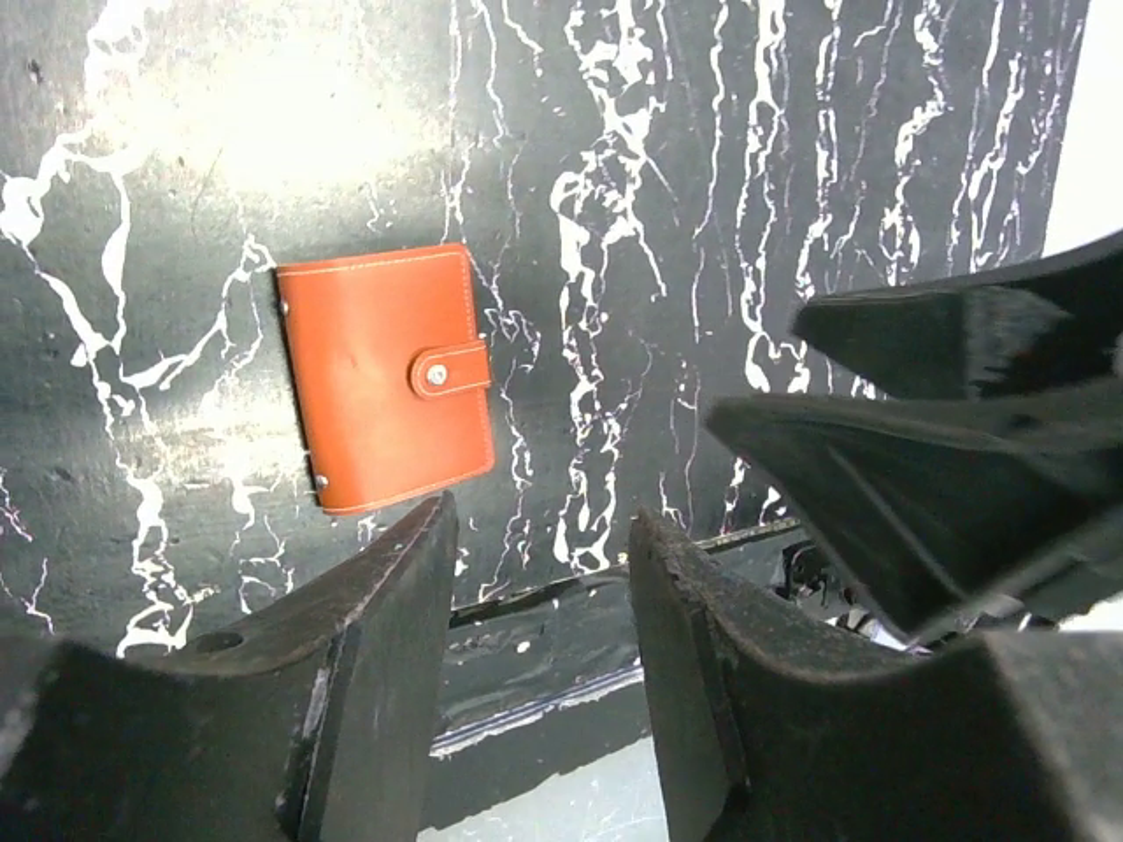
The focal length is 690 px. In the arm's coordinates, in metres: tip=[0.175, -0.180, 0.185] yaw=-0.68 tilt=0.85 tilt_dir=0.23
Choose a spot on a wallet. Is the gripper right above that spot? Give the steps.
Wallet: at (392, 372)
Where the gripper would land: (325, 398)
Error right in the picture ≈ 0.027 m
Error up in the picture ≈ 0.008 m
Picture right, in the arm's axes = (cos(yaw), sin(yaw)) = (cos(-0.68), sin(-0.68)) = (0.778, -0.629)
Picture up, in the arm's axes = (-sin(yaw), cos(yaw)) = (0.629, 0.778)
Move = error right * picture right + error up * picture up = 0.027 * (0.778, -0.629) + 0.008 * (0.629, 0.778) = (0.026, -0.011) m
Target = tip + move = (0.175, -0.180) + (0.026, -0.011) = (0.201, -0.191) m
Distance to move = sqrt(0.026^2 + (-0.011)^2) = 0.028 m
Lined up (within 0.02 m)? 0.028 >= 0.02, so no
